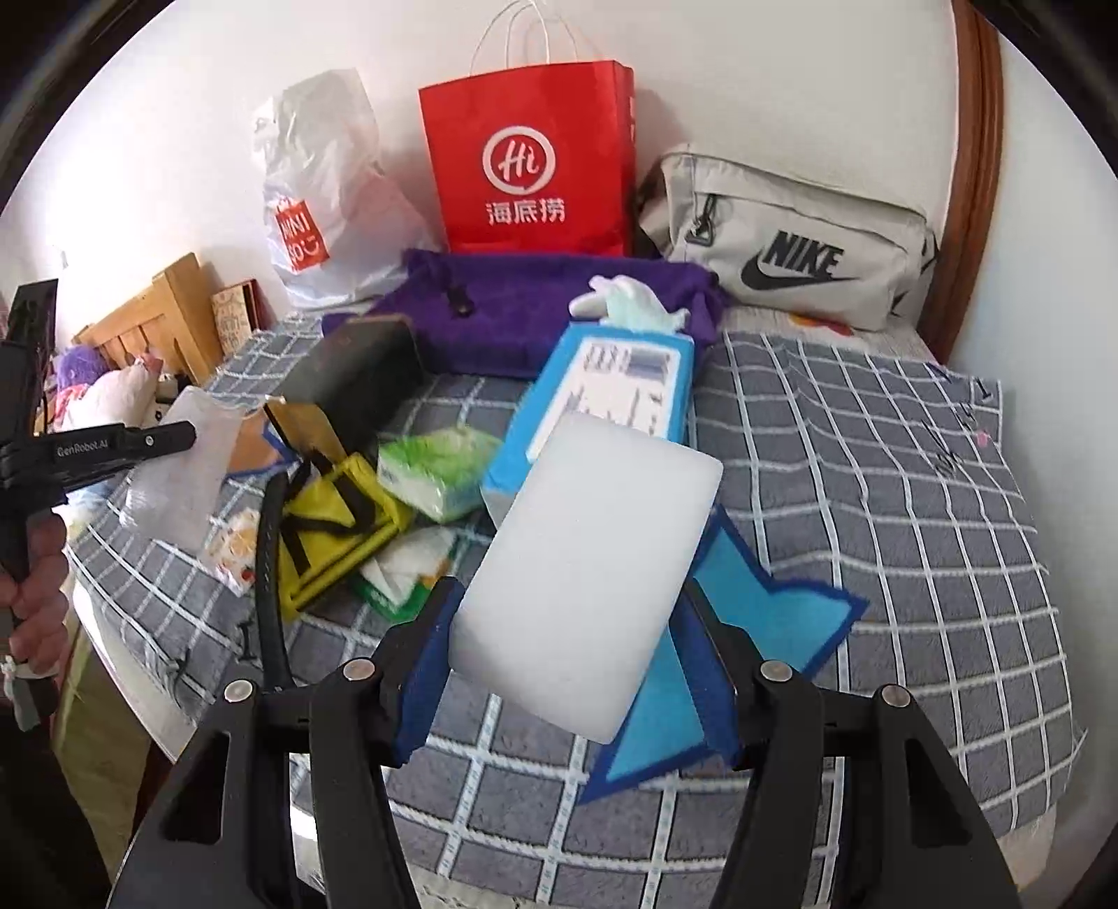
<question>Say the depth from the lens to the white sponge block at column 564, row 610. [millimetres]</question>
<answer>Maybe 98 millimetres.</answer>
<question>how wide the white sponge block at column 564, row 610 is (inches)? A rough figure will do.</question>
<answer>Close to 2 inches.</answer>
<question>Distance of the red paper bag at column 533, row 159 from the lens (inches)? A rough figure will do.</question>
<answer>15 inches, roughly.</answer>
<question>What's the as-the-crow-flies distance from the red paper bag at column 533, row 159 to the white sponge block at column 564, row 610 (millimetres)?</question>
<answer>Around 477 millimetres, point to point.</answer>
